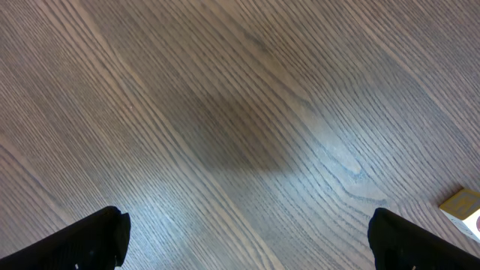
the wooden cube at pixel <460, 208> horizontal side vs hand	Right
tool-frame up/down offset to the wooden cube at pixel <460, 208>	Down 77 millimeters
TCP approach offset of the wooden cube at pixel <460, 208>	90 millimeters
